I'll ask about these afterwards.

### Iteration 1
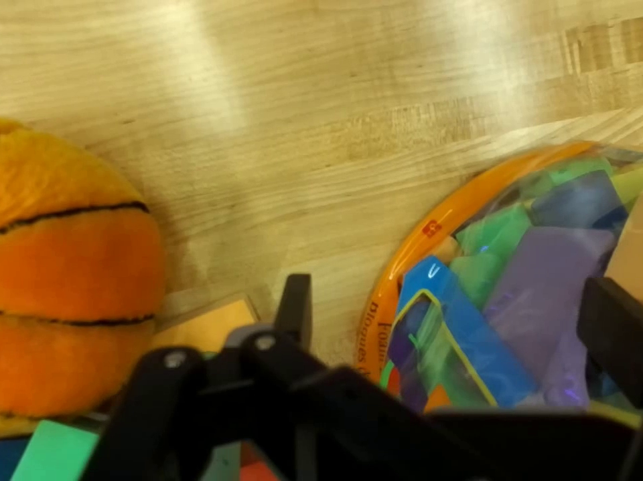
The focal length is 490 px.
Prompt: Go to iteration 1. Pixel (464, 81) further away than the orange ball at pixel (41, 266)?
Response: yes

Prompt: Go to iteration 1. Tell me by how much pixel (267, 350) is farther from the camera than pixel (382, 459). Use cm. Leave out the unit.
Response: 3.6


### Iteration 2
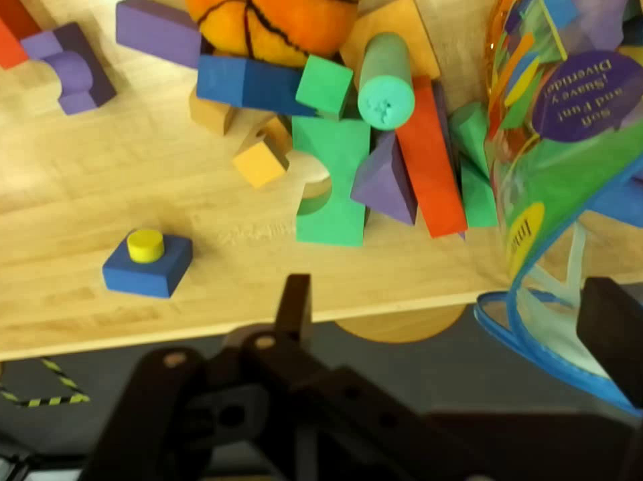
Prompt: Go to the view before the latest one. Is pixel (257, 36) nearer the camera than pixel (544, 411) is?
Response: no

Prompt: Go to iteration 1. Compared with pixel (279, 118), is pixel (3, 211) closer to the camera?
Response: yes


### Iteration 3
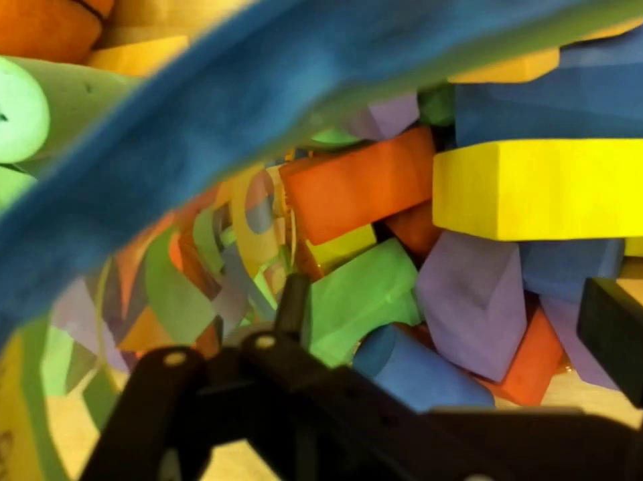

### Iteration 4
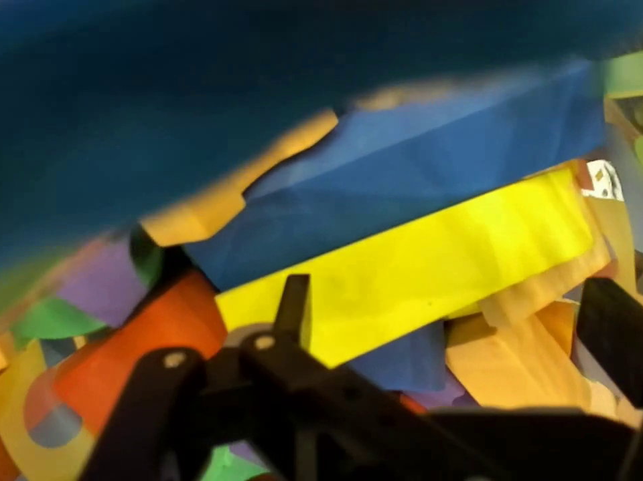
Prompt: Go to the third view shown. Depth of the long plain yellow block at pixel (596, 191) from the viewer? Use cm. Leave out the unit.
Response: 17.5

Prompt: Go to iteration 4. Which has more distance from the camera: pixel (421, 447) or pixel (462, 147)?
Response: pixel (462, 147)

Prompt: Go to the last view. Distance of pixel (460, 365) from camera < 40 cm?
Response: yes

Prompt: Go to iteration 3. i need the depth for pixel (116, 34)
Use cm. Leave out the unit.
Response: 32.5

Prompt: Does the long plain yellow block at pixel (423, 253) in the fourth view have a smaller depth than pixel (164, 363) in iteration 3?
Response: no

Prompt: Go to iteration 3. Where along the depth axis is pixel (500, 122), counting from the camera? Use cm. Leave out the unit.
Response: 20.4

